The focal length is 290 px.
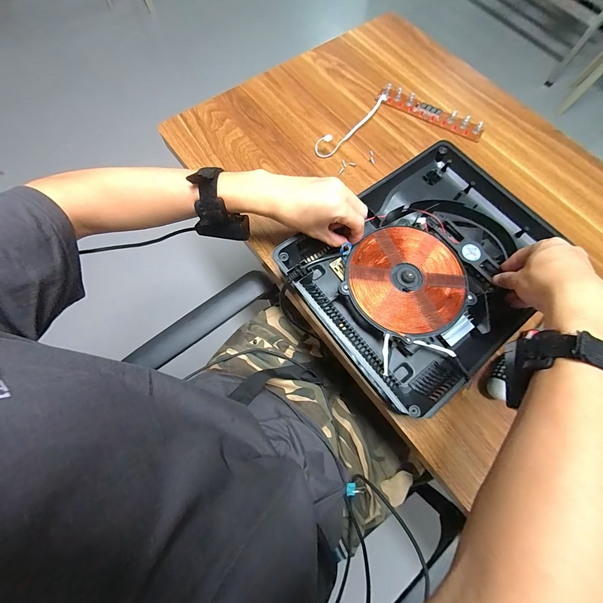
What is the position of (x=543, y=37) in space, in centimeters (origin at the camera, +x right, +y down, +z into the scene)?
(146.2, -159.7, 174.5)

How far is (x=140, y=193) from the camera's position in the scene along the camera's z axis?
1.066 ft

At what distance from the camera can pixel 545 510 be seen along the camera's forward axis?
0.173 m

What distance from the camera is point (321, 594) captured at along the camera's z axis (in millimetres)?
403

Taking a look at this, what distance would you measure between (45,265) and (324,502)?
456 mm

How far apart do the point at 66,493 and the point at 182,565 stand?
0.090 meters

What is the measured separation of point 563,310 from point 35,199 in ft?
1.662

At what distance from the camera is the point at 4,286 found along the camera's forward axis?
0.871 ft

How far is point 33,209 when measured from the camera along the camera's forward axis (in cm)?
29.1

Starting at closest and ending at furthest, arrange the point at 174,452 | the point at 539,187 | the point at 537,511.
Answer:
the point at 537,511 < the point at 174,452 < the point at 539,187

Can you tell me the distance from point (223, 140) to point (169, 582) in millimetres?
580

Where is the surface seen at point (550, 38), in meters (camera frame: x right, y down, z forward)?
(1.485, -1.566, 1.722)

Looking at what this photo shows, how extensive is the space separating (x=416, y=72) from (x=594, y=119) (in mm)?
1919

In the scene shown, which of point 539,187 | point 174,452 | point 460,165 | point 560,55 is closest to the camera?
point 174,452

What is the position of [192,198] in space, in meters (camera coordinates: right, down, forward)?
(-0.127, -0.120, 0.336)

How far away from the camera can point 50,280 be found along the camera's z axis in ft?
0.996

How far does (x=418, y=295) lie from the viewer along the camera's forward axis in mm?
372

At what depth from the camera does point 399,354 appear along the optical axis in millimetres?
382

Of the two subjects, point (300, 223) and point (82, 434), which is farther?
point (300, 223)

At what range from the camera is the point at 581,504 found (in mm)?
169

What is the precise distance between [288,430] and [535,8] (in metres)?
2.739

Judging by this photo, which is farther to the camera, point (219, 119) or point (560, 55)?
point (560, 55)

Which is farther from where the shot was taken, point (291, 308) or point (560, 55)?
point (560, 55)
